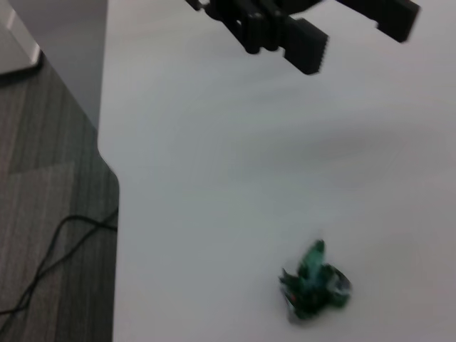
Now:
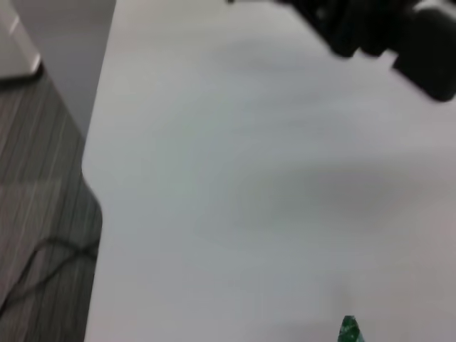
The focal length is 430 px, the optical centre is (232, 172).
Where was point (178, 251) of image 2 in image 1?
[177, 202]
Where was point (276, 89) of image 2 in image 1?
[243, 72]
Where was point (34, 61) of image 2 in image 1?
[34, 53]
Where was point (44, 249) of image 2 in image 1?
[66, 226]
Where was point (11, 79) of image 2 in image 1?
[14, 72]
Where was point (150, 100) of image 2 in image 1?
[146, 90]
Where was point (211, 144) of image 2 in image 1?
[196, 121]
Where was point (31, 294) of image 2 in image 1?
[60, 267]
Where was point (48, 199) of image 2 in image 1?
[63, 182]
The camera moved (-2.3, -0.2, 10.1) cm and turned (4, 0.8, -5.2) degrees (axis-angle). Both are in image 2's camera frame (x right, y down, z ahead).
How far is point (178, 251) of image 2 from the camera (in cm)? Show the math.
Same point in image 1: (177, 202)
Lens distortion: small
With the camera's turn undone = (177, 202) rotated by (-4, -0.8, 5.2) degrees = (167, 227)
Disparity in y = 227 - 251 = -24 px
Pixels from centre = 227 - 172 = 55 px
Depth = (focal length · move down - pixels from centre · move ahead) / disparity = (430 · (-0.2) - 55 · 10.1) / (-24) = (-86 - 555.5) / (-24) = -641.5 / (-24) = 26.7 cm
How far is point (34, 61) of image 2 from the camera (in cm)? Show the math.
Same point in image 1: (34, 53)
Lens distortion: small
With the camera's turn undone = (34, 53) rotated by (-4, -0.8, 5.2) degrees = (40, 67)
Disparity in x = 40 - 34 = 6 px, too small to triangulate
Depth ≈ 159.0 cm
